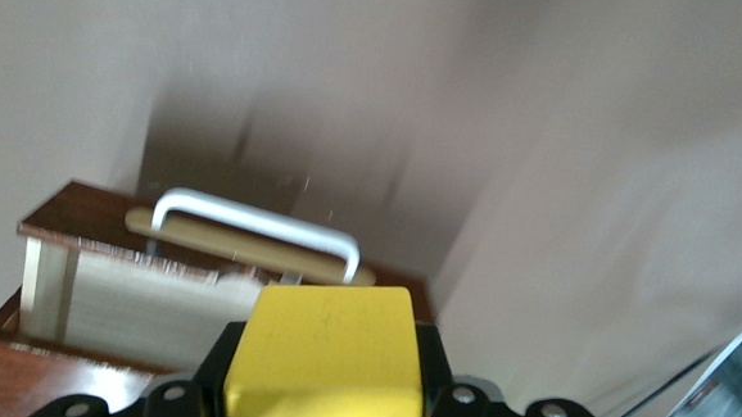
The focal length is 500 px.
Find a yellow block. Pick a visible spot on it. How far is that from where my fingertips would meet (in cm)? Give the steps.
Where the fingertips would meet: at (335, 352), depth ~ 16.4 cm
Yellow block: at (322, 384), depth ~ 11.4 cm
Forward = object depth - fingertip depth = 11.4 - 16.4 = -5.0 cm
Right of the fingertips ~ 0.0 cm
Down from the fingertips ~ -1.1 cm
Total distance = sqrt(forward**2 + right**2 + down**2) = sqrt((-5.0)**2 + 0.0**2 + (-1.1)**2) = 5.1 cm
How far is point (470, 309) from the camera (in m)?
0.636
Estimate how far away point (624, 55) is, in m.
0.500
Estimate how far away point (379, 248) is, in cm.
59.1
